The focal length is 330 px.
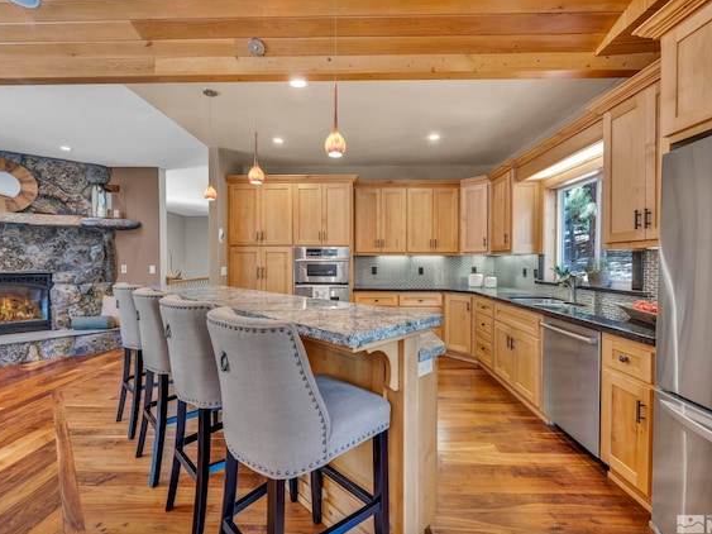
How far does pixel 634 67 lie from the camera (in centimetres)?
224

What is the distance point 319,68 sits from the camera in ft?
7.52

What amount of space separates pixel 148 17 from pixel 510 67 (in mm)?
2353

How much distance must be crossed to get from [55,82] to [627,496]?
4.52 m

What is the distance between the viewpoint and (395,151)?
436 centimetres

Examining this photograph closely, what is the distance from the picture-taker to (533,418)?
8.83ft

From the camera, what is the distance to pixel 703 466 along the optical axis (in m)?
1.31

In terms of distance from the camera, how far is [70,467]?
200 centimetres

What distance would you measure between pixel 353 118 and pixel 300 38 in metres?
1.23

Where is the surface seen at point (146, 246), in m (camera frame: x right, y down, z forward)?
(-3.20, -0.32, 4.96)

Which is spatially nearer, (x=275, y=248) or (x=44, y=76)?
(x=44, y=76)

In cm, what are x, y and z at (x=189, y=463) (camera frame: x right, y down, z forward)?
(-79, 93, 155)

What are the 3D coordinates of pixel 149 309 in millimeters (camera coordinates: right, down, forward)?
(-1069, 219, 1692)

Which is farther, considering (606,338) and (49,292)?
(49,292)

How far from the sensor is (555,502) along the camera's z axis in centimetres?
177

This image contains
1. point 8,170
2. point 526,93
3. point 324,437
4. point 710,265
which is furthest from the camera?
point 8,170

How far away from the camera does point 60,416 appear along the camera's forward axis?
2.62 metres

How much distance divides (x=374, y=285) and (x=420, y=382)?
368 cm

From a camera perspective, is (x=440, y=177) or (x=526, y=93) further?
(x=440, y=177)

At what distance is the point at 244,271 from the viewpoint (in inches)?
176

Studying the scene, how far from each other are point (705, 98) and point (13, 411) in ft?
15.9

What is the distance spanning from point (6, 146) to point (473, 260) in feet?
20.4

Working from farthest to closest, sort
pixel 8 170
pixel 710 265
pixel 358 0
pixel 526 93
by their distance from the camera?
pixel 8 170, pixel 526 93, pixel 358 0, pixel 710 265
